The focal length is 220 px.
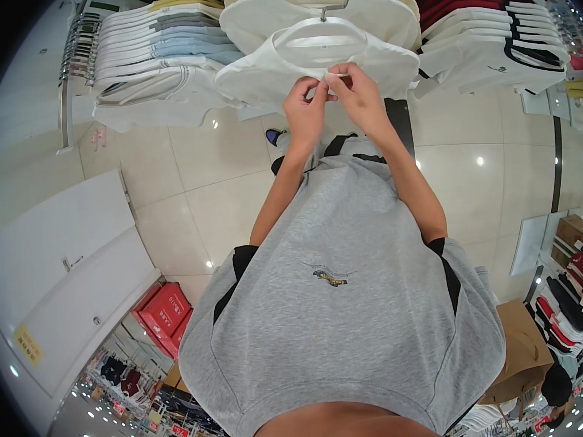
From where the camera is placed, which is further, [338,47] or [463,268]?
[338,47]

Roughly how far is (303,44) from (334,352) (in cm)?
40.2

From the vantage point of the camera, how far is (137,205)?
1822 millimetres

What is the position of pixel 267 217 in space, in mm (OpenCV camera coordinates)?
(-46, -2, 427)

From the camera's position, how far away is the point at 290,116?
337mm

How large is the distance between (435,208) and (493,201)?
1.538 metres

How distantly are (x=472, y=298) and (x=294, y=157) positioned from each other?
0.350 metres

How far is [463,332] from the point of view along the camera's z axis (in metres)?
0.162

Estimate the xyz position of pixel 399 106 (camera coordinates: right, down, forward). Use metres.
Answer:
(0.679, -0.735, 1.189)

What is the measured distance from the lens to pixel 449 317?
17.5 cm

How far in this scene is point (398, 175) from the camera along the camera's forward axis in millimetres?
333

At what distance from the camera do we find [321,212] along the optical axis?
0.295m

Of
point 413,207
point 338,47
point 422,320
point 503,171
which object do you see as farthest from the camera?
point 503,171

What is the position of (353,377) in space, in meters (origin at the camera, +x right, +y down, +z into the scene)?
(0.048, 0.130, 0.144)

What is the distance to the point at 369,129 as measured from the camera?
296 mm

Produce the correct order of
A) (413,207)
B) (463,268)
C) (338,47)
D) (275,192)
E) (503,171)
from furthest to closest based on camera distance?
(503,171) > (275,192) > (413,207) > (338,47) > (463,268)

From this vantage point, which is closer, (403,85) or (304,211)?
(304,211)

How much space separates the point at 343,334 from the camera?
7.09 inches

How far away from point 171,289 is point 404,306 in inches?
86.64

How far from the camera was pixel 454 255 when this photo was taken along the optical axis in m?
0.279

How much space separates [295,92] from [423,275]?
0.325 m

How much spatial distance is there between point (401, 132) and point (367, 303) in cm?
134.2

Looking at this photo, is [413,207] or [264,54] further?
[413,207]
